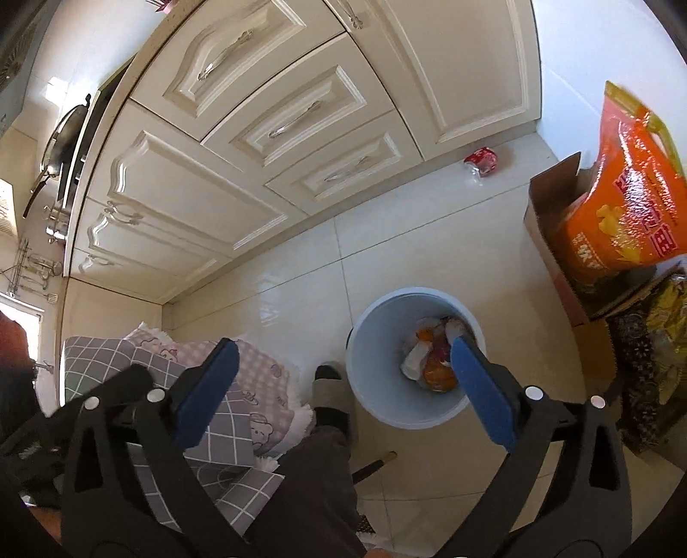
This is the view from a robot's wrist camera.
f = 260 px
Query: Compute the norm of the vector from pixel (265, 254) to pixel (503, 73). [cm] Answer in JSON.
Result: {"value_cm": 105}
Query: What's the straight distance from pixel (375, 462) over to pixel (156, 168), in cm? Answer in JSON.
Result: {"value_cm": 95}
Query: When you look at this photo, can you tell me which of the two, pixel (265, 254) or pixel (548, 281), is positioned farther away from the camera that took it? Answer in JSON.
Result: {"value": "pixel (265, 254)"}
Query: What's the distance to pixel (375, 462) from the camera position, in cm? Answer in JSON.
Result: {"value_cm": 54}
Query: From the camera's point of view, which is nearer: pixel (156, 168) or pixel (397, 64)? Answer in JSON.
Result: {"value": "pixel (397, 64)"}
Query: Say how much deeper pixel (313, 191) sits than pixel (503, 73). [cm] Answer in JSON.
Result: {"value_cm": 35}
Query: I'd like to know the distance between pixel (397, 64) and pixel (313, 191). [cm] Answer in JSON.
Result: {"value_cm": 45}
